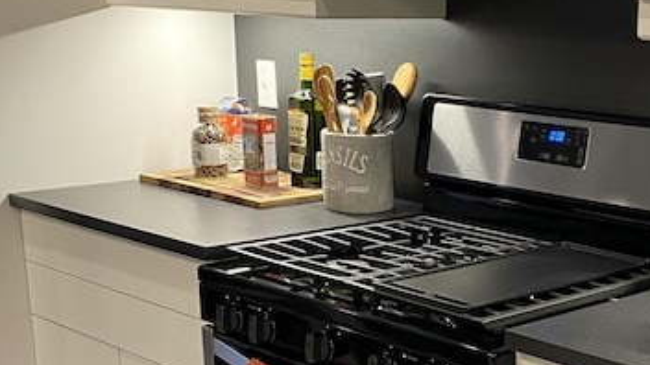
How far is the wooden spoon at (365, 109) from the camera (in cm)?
254.7
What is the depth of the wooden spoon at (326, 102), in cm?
262.5
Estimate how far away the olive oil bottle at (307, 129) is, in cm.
285.9
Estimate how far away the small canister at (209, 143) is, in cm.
290.2
